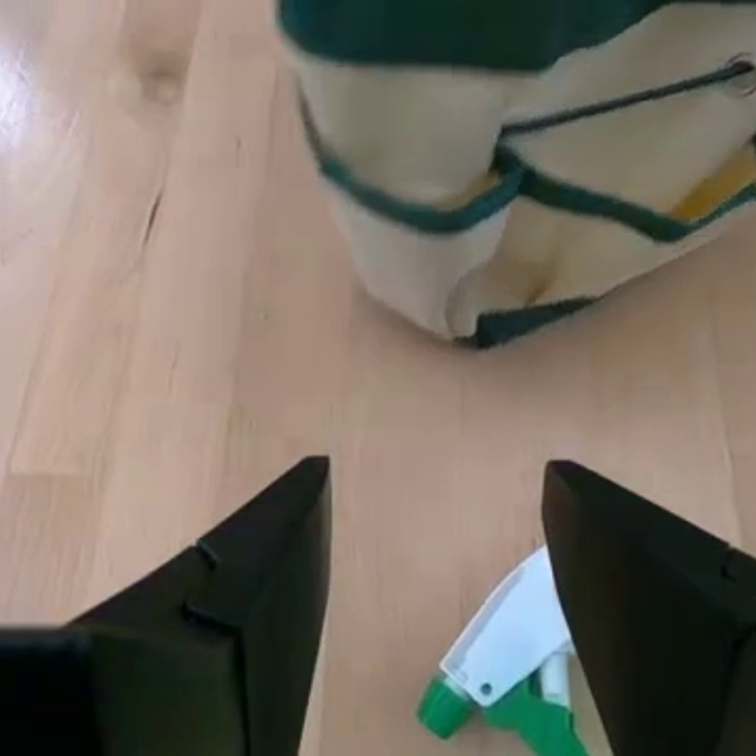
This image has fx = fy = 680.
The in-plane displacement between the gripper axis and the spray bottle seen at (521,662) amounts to 32 millimetres right and 100 millimetres down.
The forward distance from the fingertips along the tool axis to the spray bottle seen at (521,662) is 68 millimetres.
